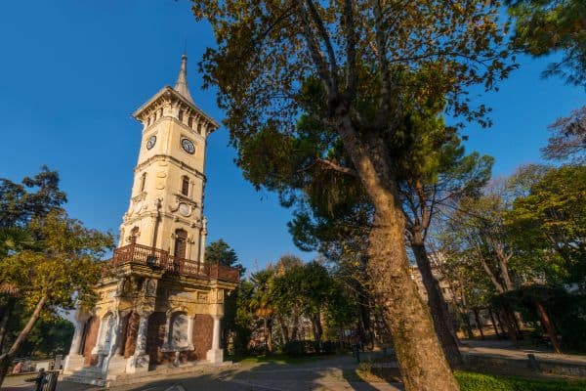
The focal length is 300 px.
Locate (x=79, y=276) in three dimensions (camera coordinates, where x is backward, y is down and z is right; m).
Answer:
(-9.96, 2.67, -7.06)

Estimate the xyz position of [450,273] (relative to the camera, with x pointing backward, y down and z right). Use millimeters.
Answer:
(-27703, 7146, 14517)

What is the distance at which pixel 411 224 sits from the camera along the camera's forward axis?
12906mm

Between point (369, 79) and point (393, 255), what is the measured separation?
653 centimetres

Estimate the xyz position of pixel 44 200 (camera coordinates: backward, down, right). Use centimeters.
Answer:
(-2602, 46, -2148)

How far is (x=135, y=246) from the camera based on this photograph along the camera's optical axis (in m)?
16.2

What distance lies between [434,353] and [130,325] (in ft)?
52.2

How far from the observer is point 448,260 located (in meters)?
26.3

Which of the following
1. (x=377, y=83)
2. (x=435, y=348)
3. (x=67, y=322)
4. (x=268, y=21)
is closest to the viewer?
(x=435, y=348)

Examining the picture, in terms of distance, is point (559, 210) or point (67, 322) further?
point (67, 322)

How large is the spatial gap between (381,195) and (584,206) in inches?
845

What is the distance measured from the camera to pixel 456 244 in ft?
86.4

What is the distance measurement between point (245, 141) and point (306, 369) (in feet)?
40.4

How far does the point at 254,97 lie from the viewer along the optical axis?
9.38 metres

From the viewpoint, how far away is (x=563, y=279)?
77.6 feet

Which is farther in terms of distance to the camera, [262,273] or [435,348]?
[262,273]

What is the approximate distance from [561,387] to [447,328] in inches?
200

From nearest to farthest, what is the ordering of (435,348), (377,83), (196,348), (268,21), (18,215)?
(435,348) < (268,21) < (377,83) < (196,348) < (18,215)

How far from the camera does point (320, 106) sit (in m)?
10.8

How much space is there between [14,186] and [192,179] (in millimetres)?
15519

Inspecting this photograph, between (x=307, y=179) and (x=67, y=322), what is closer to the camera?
(x=307, y=179)

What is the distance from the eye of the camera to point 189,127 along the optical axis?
24844mm

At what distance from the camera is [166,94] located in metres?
23.7
